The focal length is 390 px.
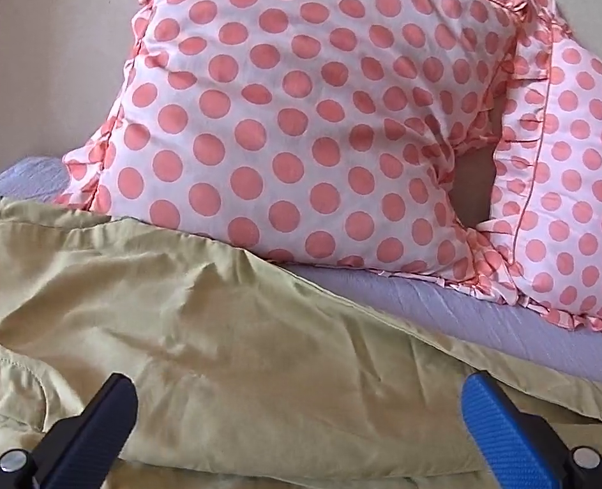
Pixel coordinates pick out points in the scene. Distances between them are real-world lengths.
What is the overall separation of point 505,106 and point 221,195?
0.399m

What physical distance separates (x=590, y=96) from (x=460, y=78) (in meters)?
0.191

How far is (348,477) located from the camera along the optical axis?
0.186 meters

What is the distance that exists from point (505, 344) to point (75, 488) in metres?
0.398

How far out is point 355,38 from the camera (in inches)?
14.27

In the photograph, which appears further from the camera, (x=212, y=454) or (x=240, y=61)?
(x=240, y=61)

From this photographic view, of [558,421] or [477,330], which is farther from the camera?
[477,330]

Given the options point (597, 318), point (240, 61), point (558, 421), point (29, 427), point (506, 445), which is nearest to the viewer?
point (506, 445)

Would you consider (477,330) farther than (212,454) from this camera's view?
Yes

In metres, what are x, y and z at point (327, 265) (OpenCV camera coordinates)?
(0.027, 0.021, 0.391)

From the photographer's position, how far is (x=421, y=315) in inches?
14.44

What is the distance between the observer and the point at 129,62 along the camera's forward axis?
1.245 ft

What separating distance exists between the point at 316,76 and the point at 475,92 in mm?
206

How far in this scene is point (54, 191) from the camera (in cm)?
38.1

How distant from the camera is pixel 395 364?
0.967ft

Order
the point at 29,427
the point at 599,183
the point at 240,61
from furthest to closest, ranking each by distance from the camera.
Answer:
1. the point at 599,183
2. the point at 240,61
3. the point at 29,427

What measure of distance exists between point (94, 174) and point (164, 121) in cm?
9.9

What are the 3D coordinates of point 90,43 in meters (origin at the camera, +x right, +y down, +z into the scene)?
(-0.287, -0.282, 0.433)

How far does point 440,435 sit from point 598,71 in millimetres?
504

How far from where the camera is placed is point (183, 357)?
24.2 cm

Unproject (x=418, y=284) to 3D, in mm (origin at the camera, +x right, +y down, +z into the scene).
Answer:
(128, 42, 412)

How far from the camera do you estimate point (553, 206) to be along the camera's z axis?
423 mm

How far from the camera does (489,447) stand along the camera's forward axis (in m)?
0.086
